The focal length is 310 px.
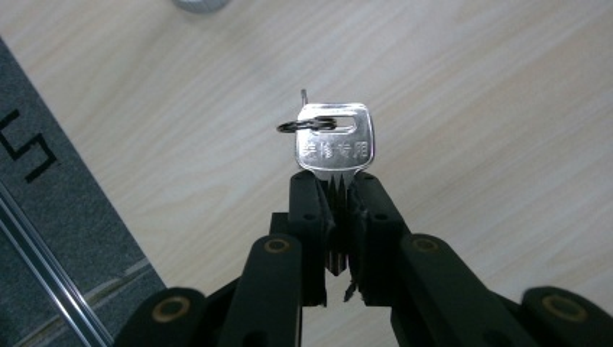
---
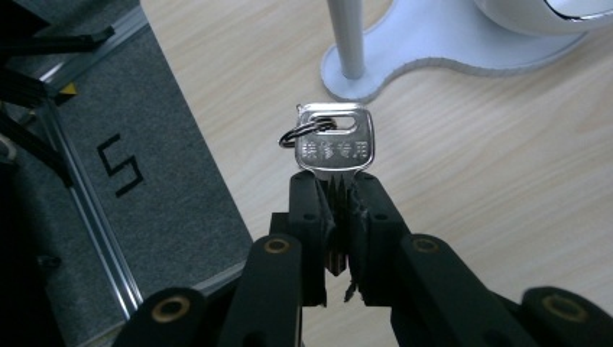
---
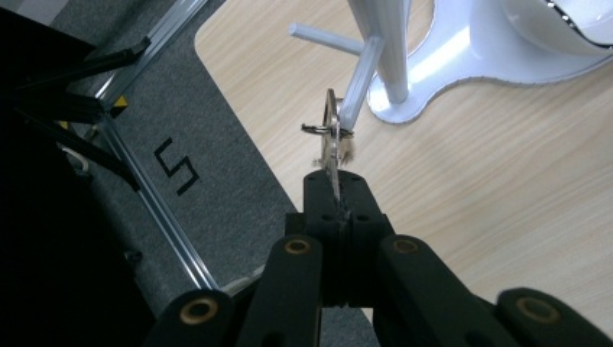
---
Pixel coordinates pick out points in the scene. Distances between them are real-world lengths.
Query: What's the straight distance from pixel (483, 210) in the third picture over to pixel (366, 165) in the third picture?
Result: 11.7 cm
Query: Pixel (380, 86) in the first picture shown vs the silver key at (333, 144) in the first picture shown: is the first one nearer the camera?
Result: no
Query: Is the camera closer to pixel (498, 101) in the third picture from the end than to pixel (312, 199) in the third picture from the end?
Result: no
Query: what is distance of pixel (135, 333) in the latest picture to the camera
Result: 108.4 cm
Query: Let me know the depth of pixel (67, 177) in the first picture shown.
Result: 89.4 cm
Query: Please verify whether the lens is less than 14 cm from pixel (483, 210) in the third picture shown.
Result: no
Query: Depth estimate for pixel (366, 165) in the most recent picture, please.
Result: 32.4 cm
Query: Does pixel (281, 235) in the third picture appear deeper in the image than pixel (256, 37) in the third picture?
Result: yes
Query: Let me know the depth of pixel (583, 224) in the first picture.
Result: 21.4 cm
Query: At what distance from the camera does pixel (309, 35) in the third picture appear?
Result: 18.2 cm
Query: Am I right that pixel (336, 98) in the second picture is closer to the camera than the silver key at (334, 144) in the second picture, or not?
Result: no
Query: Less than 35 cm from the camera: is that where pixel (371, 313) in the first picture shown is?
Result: yes
